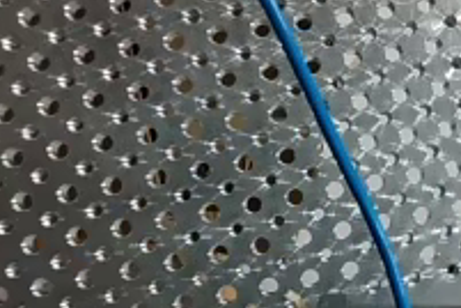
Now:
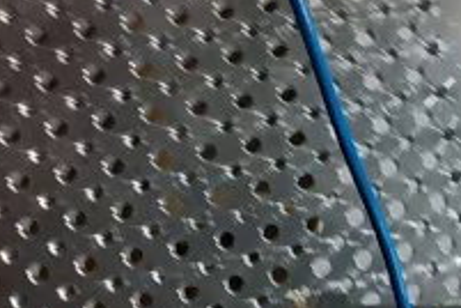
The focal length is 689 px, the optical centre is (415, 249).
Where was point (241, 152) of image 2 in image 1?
[249, 36]
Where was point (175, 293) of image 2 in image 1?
[188, 171]
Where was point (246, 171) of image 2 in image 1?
[254, 54]
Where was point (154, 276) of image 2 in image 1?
[168, 156]
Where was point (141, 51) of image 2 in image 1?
out of view
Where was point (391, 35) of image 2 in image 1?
out of view
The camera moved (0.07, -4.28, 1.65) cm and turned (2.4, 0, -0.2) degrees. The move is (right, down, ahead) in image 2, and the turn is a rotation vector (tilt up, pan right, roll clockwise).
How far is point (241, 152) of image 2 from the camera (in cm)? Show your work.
Match in image 1: (249, 36)
Lens distortion: small
Corrected for the turn = (249, 36) rotated by (-2.4, 0, 0.2) degrees = (252, 67)
Disparity in y = 67 − 152 = -85 px
Pixels from centre = 67 − 249 = -182 px
Depth = (focal length × move down − pixels from centre × move ahead) / disparity = (689 × (-4.28) − (-182) × 1.65) / (-85) = (-2948.92 − (-300.3)) / (-85) = -2648.62 / (-85) = 31.2 cm
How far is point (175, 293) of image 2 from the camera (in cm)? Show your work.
Match in image 1: (188, 171)
Lens distortion: small
Corrected for the turn = (188, 171) rotated by (-2.4, 0, 0.2) degrees = (189, 199)
Disparity in y = 199 − 293 = -94 px
Pixels from centre = 199 − 249 = -50 px
Depth = (focal length × move down − pixels from centre × move ahead) / disparity = (689 × (-4.28) − (-50) × 1.65) / (-94) = (-2948.92 − (-82.5)) / (-94) = -2866.42 / (-94) = 30.5 cm
